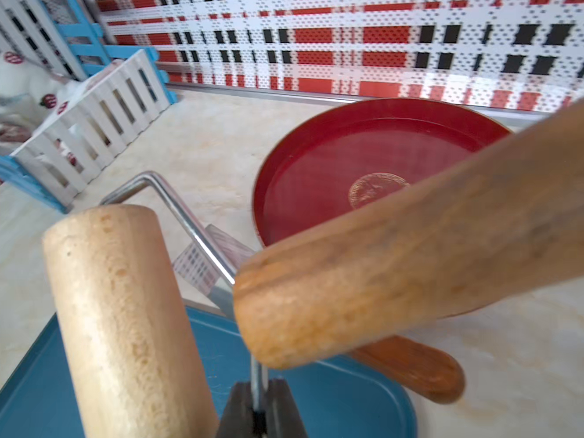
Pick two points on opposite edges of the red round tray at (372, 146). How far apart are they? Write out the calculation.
Physical span ≈ 28.4 cm
Edges: (253, 197), (465, 108)
Span in pixels = √((465 − 253)² + (197 − 108)²) = 230 px
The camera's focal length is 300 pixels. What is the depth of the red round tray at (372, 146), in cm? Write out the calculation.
Depth = focal length × physical span ÷ span in pixels = 300 × 28.4 ÷ 230 = 37.0 cm
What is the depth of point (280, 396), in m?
0.087
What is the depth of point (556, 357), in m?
0.225
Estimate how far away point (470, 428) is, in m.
0.213
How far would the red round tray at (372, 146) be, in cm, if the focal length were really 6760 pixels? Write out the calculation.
Depth = focal length × physical span ÷ span in pixels = 6760 × 28.4 ÷ 230 = 834.7 cm
